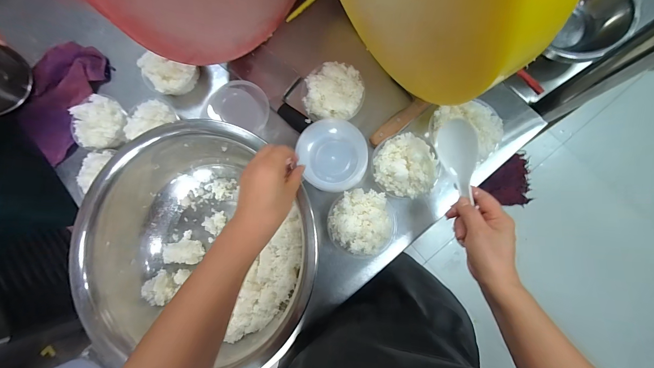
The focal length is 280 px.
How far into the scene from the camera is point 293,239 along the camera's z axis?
0.472 metres

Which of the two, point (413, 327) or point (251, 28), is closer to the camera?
point (413, 327)

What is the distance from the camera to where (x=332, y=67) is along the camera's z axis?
49.2 cm

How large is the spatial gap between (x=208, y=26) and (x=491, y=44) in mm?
405

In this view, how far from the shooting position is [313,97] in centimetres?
48.6

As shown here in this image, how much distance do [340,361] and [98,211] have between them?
0.444 metres

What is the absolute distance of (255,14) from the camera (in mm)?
497

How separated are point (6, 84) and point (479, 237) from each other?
0.952 metres

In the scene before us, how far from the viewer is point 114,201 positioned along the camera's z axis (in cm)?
46.5

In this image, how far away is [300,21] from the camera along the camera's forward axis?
59.2cm

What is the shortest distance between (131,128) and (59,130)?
207 mm

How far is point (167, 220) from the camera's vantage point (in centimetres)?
53.2

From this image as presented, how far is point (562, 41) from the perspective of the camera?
1.788 ft

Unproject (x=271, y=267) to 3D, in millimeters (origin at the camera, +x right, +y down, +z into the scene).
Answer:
(-93, 140, 465)

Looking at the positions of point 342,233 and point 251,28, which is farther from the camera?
point 251,28

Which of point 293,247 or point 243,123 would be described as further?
point 243,123

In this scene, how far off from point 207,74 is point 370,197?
42.7 cm

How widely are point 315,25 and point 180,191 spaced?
17.59 inches

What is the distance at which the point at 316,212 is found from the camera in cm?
53.6

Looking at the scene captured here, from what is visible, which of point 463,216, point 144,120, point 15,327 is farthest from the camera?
point 15,327

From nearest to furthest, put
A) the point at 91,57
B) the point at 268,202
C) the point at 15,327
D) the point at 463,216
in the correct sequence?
the point at 268,202 < the point at 463,216 < the point at 91,57 < the point at 15,327

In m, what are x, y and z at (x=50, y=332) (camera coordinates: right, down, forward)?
(-0.979, 0.526, 0.975)

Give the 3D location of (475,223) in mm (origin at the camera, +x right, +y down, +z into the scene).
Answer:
(184, 49, 342)
